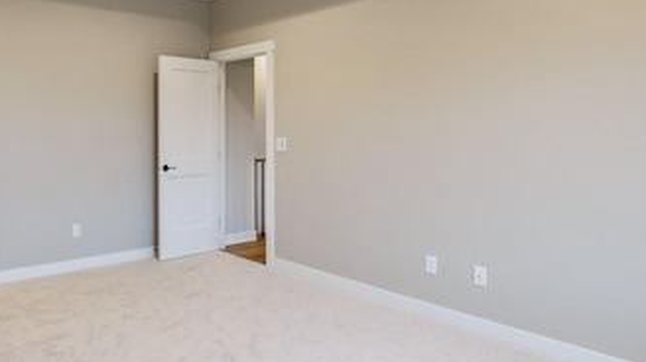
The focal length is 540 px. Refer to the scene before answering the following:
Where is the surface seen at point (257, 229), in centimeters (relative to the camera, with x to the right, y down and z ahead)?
(-84, 57, 663)

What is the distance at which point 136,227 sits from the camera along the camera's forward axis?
5.22 m

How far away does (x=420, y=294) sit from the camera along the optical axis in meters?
4.05

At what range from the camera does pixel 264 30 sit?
503 centimetres

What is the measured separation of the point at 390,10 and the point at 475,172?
1343 millimetres

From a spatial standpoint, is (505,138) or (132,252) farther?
(132,252)

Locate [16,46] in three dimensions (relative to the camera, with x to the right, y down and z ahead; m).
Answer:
(-2.62, -1.15, 4.23)

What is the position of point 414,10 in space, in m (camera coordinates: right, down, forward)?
(0.63, -1.23, 3.91)

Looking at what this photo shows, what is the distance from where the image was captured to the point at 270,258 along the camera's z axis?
515 cm

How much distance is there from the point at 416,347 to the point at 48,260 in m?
3.17

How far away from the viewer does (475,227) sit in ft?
12.2

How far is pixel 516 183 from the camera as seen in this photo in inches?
138

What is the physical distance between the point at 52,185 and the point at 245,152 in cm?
220

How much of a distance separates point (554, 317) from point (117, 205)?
3.69 meters

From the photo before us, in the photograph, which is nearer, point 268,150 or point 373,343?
point 373,343

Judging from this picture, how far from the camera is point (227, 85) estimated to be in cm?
584

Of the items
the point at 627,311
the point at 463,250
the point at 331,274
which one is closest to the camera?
the point at 627,311

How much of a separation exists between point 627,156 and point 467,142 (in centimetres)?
89

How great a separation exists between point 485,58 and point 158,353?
2.70m

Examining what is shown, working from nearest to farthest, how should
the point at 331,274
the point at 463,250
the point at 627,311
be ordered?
the point at 627,311 < the point at 463,250 < the point at 331,274

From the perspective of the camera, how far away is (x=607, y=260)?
10.5 feet

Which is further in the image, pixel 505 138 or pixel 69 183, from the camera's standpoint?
pixel 69 183

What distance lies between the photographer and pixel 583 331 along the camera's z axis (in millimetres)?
3325
